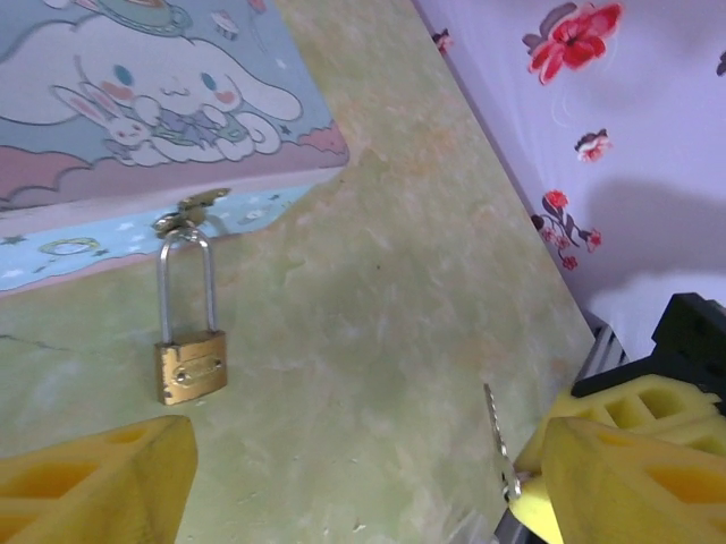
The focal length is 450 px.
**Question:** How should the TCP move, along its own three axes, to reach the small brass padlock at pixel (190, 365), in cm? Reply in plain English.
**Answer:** The fingertips will meet the small brass padlock at pixel (190, 365) after a gripper-frame move of 7.5 centimetres left, 5.3 centimetres down and 7.4 centimetres forward.

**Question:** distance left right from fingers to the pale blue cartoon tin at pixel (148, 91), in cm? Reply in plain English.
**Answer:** In the left-right direction, the pale blue cartoon tin at pixel (148, 91) is displaced from the claw by 8.0 centimetres left.

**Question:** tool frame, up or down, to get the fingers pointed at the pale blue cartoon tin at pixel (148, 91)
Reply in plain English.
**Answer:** For pointing at the pale blue cartoon tin at pixel (148, 91), the required vertical shift in the end effector's frame is up.

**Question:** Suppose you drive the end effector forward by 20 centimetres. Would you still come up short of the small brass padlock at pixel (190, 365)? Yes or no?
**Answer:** No

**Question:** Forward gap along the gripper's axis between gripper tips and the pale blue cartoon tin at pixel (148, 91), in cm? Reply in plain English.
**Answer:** In the gripper's forward direction, the gap from the tips to the pale blue cartoon tin at pixel (148, 91) measures 9.9 centimetres.

